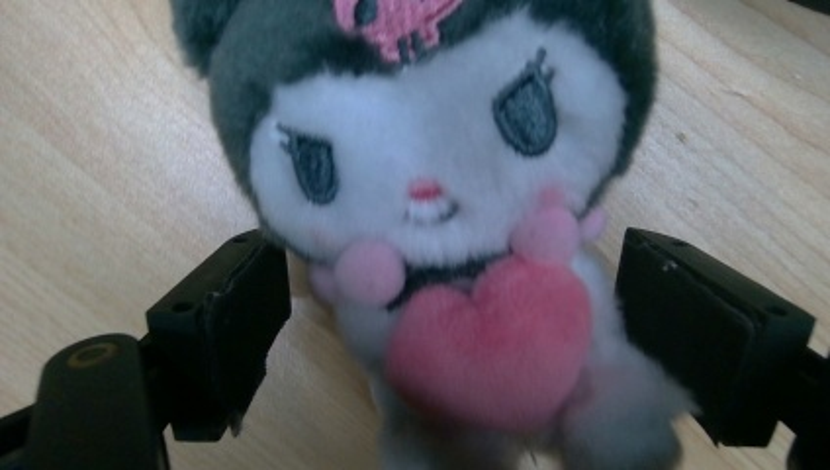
In the image, to move the small plush doll to the pink heart, is the direction down or up? -> down
Is the pink heart thinner than 50 mm across? (yes/no) -> yes
